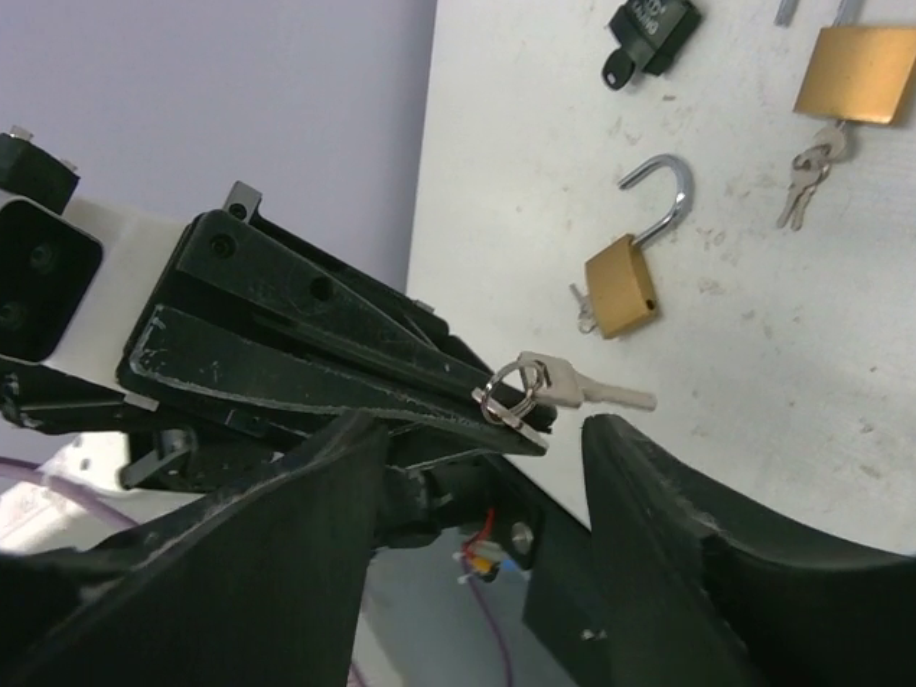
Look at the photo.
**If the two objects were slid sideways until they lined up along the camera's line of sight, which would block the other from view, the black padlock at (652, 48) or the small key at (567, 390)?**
the small key

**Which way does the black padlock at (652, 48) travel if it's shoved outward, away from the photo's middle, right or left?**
right

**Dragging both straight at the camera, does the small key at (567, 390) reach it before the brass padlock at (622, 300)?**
yes

